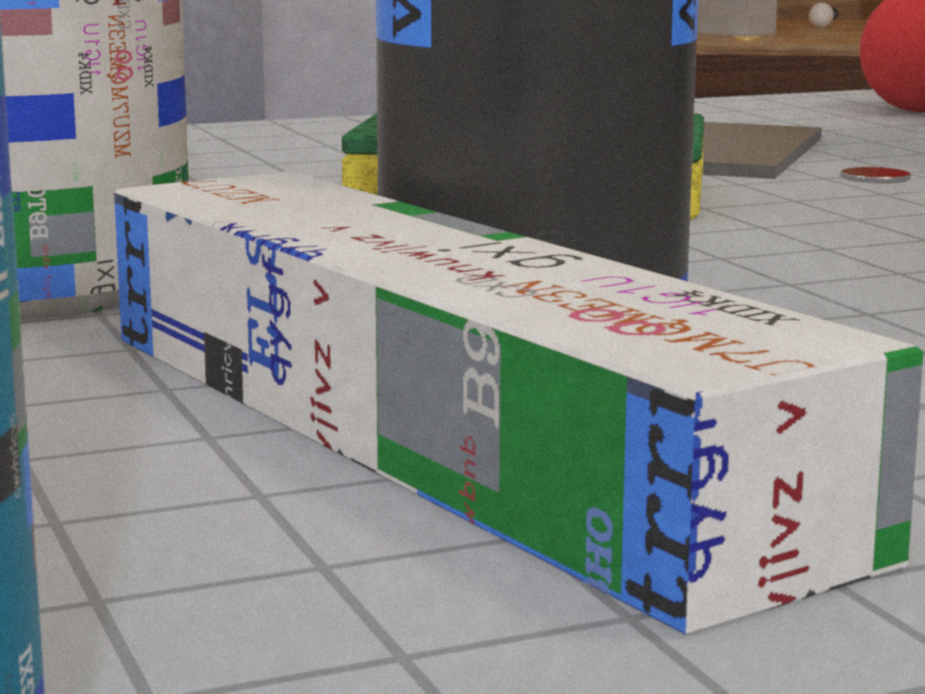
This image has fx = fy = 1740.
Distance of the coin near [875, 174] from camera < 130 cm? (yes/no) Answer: Yes.
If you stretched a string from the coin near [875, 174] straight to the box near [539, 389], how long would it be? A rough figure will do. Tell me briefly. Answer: Roughly 38 cm in a straight line.
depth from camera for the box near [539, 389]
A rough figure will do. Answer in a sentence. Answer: The box near [539, 389] sits about 26 cm away.
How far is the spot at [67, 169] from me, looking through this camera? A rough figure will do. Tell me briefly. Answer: 41 cm or so.
